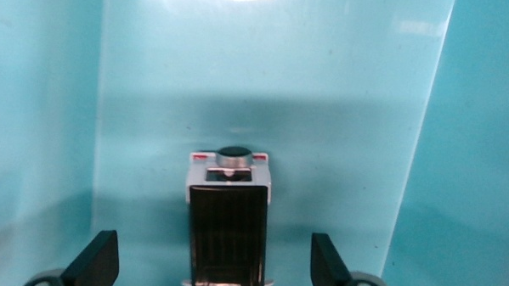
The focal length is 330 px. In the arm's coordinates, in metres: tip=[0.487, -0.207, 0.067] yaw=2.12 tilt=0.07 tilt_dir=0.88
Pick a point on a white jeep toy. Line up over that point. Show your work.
White jeep toy: pixel (227, 236)
Going straight down, the gripper lands at: (218, 229)
Error right in the picture ≈ 0.005 m
Error up in the picture ≈ -0.005 m
Picture right, in the arm's axes = (cos(yaw), sin(yaw)) = (cos(2.12), sin(2.12)) = (-0.522, 0.853)
Picture up, in the arm's axes = (-sin(yaw), cos(yaw)) = (-0.853, -0.522)
Move = error right * picture right + error up * picture up = 0.005 * (-0.522, 0.853) + (-0.005) * (-0.853, -0.522) = (0.002, 0.007) m
Target = tip + move = (0.487, -0.207) + (0.002, 0.007) = (0.489, -0.200) m
Distance to move = sqrt(0.002^2 + 0.007^2) = 0.007 m
Already lined up (within 0.02 m)? 0.007 < 0.02, so yes
